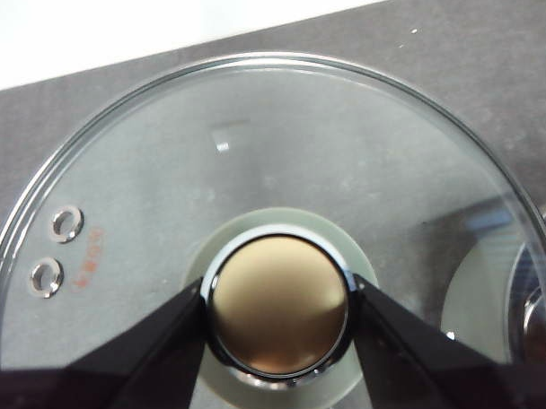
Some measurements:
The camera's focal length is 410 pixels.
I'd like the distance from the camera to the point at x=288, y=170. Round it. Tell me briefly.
I'd say 46 centimeters.
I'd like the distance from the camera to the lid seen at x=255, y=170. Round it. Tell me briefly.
I'd say 46 centimeters.
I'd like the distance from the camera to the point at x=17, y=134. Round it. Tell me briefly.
I'd say 51 centimeters.
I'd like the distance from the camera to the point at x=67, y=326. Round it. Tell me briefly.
I'd say 42 centimeters.
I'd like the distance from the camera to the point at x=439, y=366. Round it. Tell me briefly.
I'd say 8 centimeters.
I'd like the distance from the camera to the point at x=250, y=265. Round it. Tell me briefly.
I'd say 11 centimeters.
